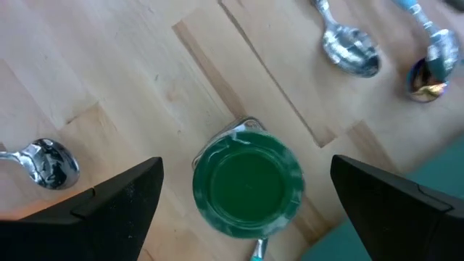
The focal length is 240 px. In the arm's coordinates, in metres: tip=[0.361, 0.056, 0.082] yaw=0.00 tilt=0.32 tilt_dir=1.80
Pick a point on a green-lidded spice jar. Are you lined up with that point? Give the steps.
Green-lidded spice jar: at (247, 182)
Spot straight below the gripper: (253, 169)
Error right in the image ≈ -0.003 m
Error up in the image ≈ -0.001 m
Image right, in the arm's axes = (cos(yaw), sin(yaw)) = (cos(0.00), sin(0.00)) = (1.000, 0.000)
Image up, in the arm's axes = (-sin(yaw), cos(yaw)) = (0.000, 1.000)
Move = error right × image right + error up × image up = -0.003 × (1.000, 0.000) + (-0.001) × (0.000, 1.000) = (-0.003, -0.001) m
Target = tip + move = (0.361, 0.056) + (-0.003, -0.001) = (0.358, 0.055) m
Length of the move = √((-0.003)² + (-0.001)²) = 0.003 m
Lined up (within 0.02 m)? 0.003 < 0.02, so yes
